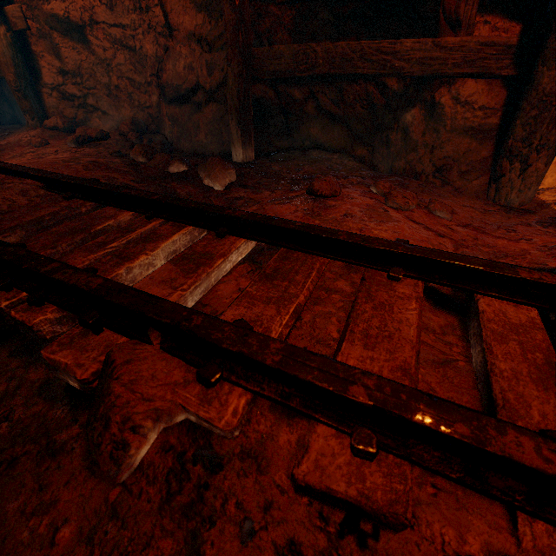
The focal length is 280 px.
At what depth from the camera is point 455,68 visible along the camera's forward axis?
2176mm

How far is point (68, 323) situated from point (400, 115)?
312cm

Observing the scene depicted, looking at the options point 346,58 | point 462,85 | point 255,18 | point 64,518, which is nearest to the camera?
point 64,518

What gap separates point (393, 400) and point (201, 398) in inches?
18.4

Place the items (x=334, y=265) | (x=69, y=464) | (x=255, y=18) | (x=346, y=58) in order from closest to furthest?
(x=69, y=464)
(x=334, y=265)
(x=346, y=58)
(x=255, y=18)

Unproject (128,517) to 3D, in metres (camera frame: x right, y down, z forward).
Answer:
(-0.33, 0.53, 0.62)

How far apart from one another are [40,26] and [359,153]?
4.75 meters

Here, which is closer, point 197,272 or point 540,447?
point 540,447

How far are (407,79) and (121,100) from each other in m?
4.15

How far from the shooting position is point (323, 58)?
2.50 m

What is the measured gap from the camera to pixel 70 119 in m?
4.43

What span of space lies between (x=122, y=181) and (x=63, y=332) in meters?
1.72

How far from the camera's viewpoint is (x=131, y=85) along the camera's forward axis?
163 inches

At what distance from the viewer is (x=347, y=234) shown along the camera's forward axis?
126 cm

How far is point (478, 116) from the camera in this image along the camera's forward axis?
7.41ft

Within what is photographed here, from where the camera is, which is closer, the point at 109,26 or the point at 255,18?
the point at 255,18

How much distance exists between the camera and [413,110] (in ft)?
8.42

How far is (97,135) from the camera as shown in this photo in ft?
12.3

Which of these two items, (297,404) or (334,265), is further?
(334,265)

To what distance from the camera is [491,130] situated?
2260mm

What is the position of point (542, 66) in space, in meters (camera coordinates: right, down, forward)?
(1.76, -1.41, 1.85)

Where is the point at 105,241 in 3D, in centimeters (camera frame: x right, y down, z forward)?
(-85, -18, 137)

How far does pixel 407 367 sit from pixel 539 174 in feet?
7.63
